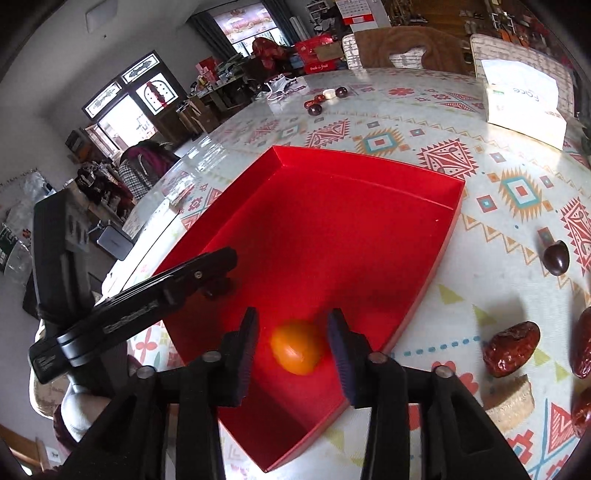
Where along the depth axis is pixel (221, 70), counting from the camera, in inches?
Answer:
About 105.9 inches from the camera.
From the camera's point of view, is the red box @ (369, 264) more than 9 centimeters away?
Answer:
Yes
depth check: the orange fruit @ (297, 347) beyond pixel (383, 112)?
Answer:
No
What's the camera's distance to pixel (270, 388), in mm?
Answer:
Somewhere near 141 millimeters.
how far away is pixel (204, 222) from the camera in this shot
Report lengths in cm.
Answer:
It's 25.1 centimeters away.
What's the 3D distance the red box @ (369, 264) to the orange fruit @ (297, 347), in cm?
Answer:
Somewhere around 8.4 centimeters.
